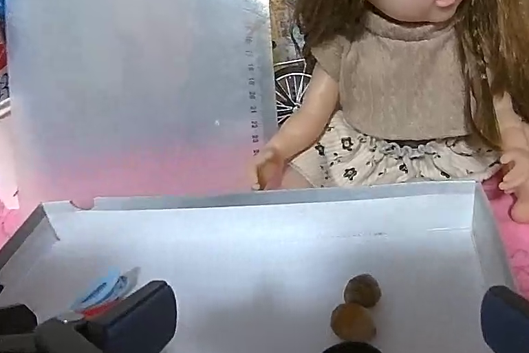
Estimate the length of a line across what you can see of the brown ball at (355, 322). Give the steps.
Real size ≈ 2.1 cm
Opposite edges: (331, 322), (373, 322)
Size in the image = 373 - 331 = 42 px
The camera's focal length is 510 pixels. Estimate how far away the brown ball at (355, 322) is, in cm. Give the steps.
Distance = focal length * real size / size in the image = 510 * 2.1 / 42 = 25.5 cm
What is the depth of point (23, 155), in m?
0.366
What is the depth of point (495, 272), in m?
0.245
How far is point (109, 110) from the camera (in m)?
0.368
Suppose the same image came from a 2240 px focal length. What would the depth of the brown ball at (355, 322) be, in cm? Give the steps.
Distance = focal length * real size / size in the image = 2240 * 2.1 / 42 = 112.0 cm
